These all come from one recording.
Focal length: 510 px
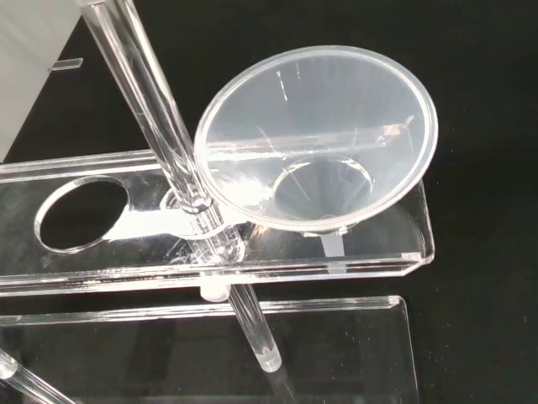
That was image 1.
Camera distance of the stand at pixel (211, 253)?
21.5 cm

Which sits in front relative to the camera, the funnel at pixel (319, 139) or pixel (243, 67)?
The funnel at pixel (319, 139)

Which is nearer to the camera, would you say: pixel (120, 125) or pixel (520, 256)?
Pixel (520, 256)

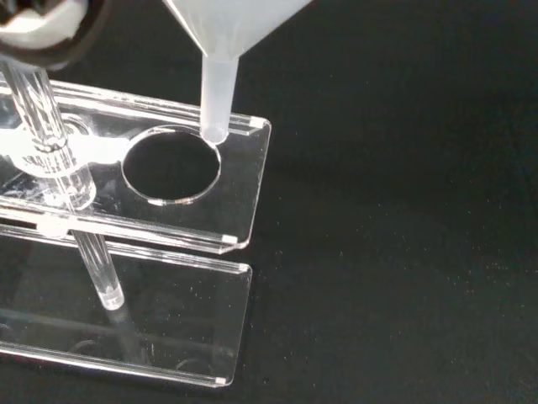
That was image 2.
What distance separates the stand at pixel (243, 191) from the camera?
23.5 cm

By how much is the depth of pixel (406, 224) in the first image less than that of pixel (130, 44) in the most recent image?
35.4 cm

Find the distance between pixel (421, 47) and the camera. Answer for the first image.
58.1 cm

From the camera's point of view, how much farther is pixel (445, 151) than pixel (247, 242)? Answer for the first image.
26.1 cm

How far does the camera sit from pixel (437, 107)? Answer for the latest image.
55.5 cm

